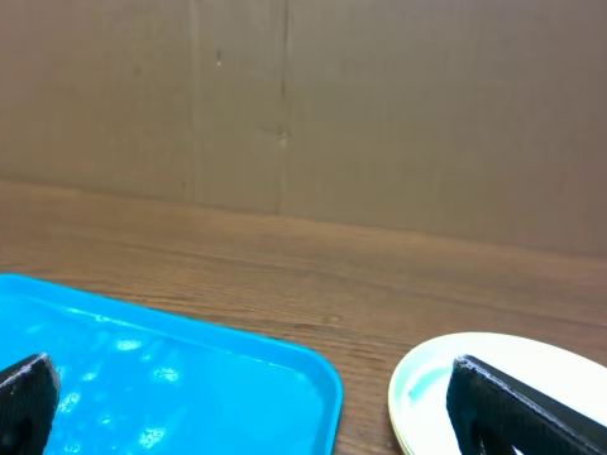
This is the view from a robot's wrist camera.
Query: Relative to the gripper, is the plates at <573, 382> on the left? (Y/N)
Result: N
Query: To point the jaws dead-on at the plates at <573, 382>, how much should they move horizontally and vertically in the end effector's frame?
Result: 24.7 cm to the right and 16.8 cm down
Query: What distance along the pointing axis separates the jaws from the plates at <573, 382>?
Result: ~16.4 cm
